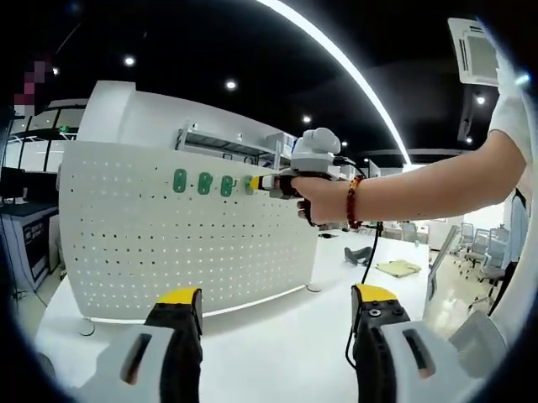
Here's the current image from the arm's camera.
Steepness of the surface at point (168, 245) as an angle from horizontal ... 90°
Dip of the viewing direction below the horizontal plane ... 1°
